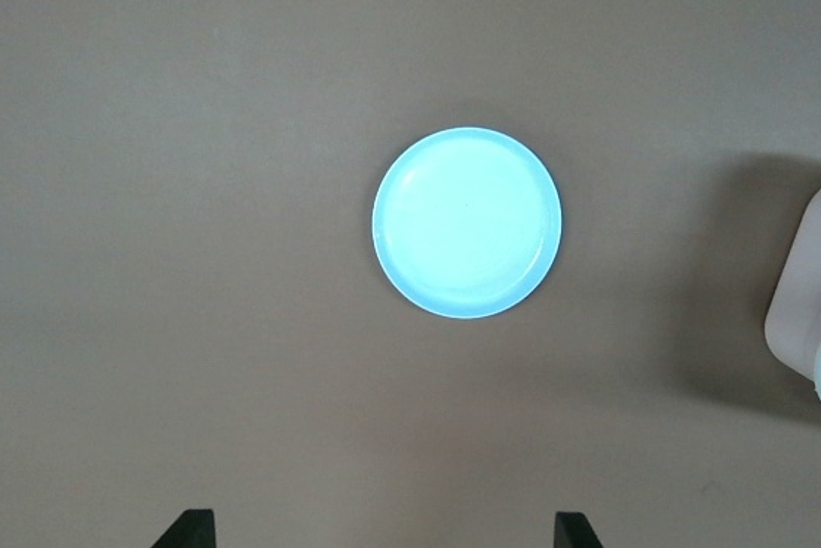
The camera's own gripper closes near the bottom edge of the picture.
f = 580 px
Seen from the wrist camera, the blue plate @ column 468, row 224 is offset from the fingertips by 5.8 cm to the right.
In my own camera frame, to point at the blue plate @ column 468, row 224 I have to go up.
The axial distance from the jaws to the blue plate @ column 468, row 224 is 42.5 cm.
